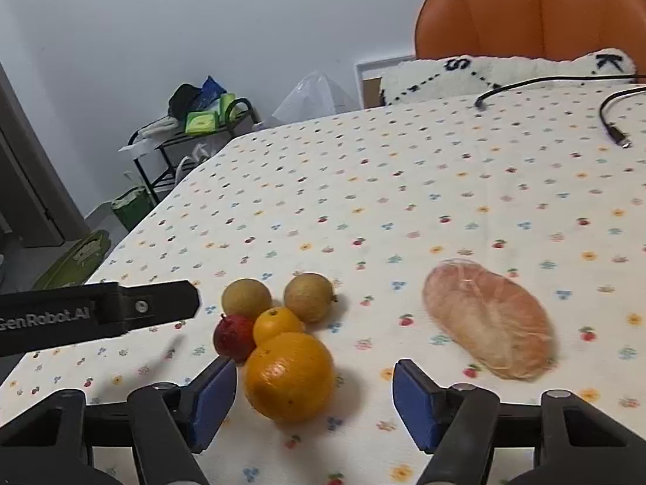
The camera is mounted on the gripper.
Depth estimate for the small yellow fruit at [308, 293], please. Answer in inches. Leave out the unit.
9

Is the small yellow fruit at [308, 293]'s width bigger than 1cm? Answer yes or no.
Yes

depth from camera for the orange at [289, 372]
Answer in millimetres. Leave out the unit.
168

